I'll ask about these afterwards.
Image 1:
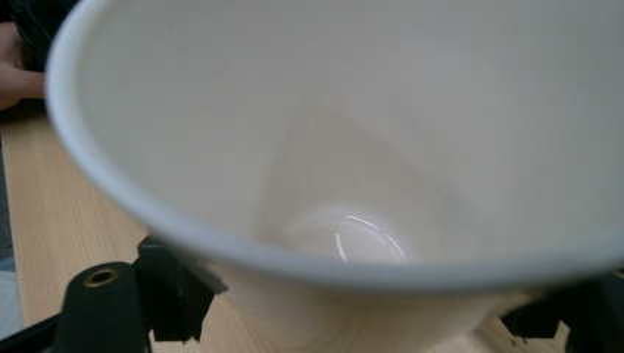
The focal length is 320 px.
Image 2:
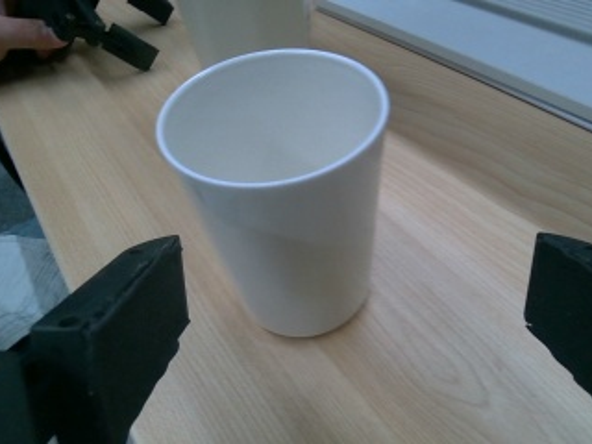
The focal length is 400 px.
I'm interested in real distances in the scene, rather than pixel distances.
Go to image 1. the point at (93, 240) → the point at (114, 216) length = 2.1 cm
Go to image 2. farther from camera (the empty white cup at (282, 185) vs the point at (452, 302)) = the point at (452, 302)
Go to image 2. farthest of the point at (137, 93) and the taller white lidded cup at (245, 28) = the point at (137, 93)
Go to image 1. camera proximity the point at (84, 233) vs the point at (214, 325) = the point at (214, 325)
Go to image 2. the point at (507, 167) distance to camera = 23.9 cm
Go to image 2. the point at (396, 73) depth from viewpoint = 31.9 cm
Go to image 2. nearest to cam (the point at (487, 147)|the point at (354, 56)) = the point at (487, 147)
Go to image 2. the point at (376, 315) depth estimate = 18.8 cm
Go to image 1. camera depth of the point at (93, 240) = 22.5 cm
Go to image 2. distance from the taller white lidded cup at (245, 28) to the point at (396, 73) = 14.6 cm
